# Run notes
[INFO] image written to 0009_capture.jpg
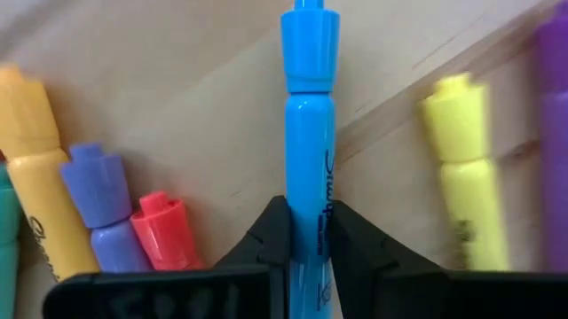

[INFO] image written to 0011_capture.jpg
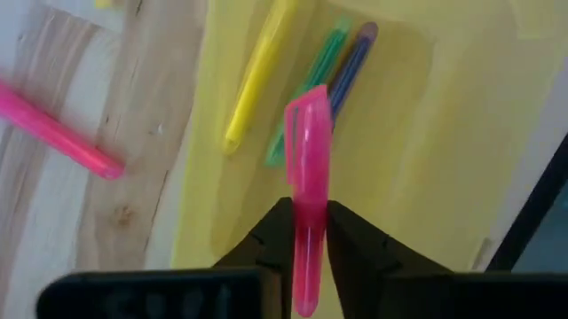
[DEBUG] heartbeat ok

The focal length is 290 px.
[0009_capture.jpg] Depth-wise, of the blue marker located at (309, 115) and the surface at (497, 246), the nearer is the blue marker located at (309, 115).
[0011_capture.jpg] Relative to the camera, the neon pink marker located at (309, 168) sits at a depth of 9.8 centimeters.
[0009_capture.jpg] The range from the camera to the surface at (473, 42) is 10.7 centimeters.
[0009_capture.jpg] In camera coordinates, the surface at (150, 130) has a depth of 10.6 centimeters.
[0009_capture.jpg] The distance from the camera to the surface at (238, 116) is 10.7 centimeters.
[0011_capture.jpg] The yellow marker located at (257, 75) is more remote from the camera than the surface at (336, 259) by 6.2 centimeters.
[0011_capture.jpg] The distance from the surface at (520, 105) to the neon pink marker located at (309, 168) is 16.5 centimeters.
